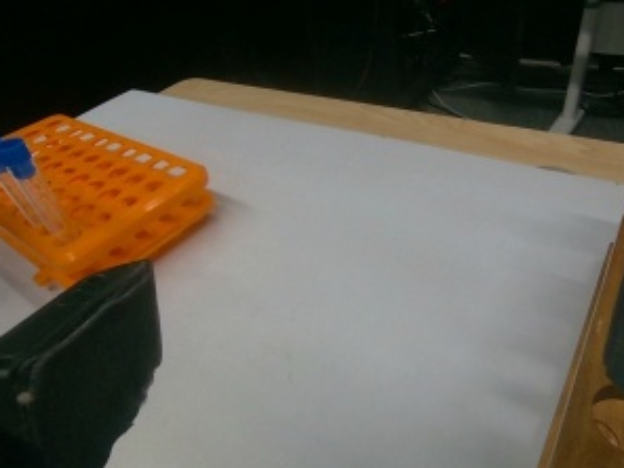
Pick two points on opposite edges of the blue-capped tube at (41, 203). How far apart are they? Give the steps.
True size ≈ 7.0 cm
Edge pixels: (3, 140), (65, 241)
Size in pixels = √((65 - 3)² + (241 - 140)²) = 119 px
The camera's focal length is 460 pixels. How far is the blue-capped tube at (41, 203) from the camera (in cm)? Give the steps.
Depth = focal length × true size / size in pixels = 460 × 7.0 / 119 = 27.1 cm
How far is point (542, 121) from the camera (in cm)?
165.0
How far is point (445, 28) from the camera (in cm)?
184.7
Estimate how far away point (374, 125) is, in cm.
50.4
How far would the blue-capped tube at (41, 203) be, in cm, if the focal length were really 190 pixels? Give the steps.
Depth = focal length × true size / size in pixels = 190 × 7.0 / 119 = 11.2 cm
